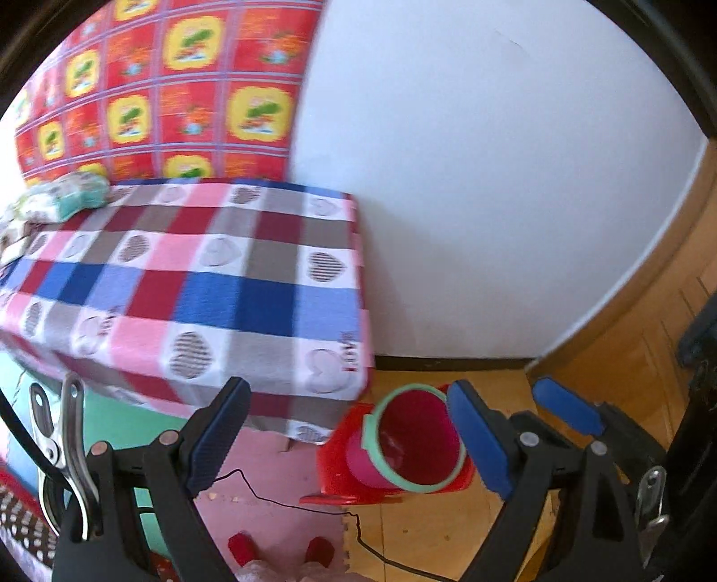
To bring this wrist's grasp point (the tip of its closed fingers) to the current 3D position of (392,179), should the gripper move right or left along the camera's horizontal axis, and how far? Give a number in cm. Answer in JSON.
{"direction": "right", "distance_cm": 9.3}

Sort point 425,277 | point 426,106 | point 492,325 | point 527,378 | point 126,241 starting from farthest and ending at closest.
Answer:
point 527,378
point 492,325
point 425,277
point 426,106
point 126,241

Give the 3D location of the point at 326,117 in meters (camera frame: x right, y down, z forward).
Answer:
(-0.038, -0.339, 0.413)

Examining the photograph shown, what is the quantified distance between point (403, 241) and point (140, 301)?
1.878 ft

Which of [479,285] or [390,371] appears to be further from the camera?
[390,371]

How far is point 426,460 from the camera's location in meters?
0.64

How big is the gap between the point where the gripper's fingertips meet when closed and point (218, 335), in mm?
204

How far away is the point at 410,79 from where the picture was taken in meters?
0.35

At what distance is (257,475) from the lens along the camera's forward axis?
78.9 cm

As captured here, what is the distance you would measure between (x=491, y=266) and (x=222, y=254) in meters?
0.72

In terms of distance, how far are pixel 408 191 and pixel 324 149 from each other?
0.654ft

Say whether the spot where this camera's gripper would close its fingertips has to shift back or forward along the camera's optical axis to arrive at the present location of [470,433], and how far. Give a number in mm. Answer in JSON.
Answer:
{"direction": "back", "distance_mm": 46}

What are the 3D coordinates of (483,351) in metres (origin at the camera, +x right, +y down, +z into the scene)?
(0.631, 0.213, 1.163)

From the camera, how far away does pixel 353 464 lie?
0.65 m

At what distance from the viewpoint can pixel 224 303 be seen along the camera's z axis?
0.30 meters

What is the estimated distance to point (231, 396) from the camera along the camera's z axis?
0.09 m

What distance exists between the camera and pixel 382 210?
586 mm

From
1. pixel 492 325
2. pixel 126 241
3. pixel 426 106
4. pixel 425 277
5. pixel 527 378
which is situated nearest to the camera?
pixel 126 241

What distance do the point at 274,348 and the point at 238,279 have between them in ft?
0.36

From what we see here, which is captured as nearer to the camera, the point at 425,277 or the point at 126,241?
the point at 126,241

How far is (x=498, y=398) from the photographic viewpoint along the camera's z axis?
1.24m

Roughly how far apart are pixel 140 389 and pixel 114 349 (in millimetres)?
81

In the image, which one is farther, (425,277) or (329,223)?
(425,277)

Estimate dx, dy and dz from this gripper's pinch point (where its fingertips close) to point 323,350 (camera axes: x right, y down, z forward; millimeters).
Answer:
(-27, 14, 169)

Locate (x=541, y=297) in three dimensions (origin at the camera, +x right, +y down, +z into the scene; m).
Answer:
(0.744, -0.031, 0.871)

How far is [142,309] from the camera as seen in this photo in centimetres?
26.8

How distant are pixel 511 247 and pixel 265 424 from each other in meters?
0.75
